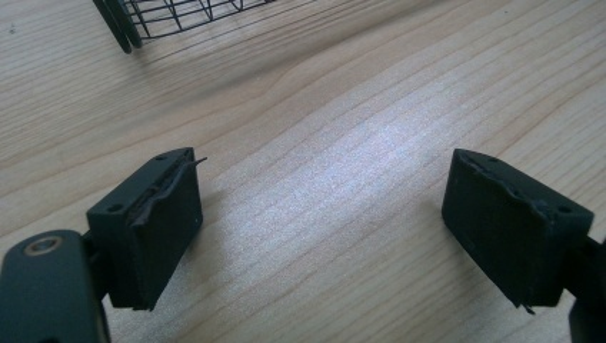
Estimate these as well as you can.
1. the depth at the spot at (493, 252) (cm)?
Around 7.6 cm.
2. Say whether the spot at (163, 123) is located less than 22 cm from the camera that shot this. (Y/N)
Y.
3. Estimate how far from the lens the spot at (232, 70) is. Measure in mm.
Around 130 mm.
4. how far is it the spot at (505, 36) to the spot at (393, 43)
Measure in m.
Around 0.052 m.
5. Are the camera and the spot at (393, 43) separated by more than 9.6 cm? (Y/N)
Y.
